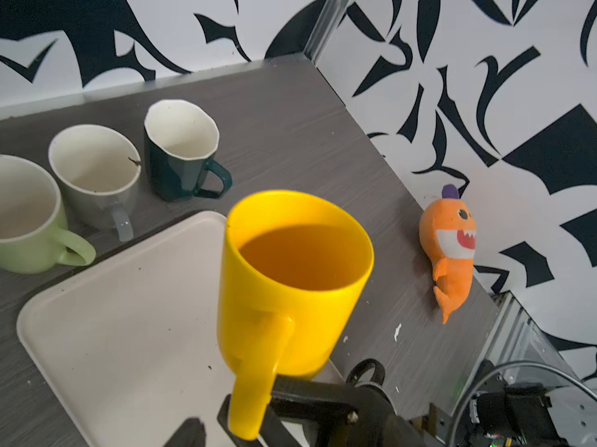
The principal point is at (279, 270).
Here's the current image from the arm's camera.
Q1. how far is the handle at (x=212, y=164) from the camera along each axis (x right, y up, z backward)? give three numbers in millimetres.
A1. -99, 113, -381

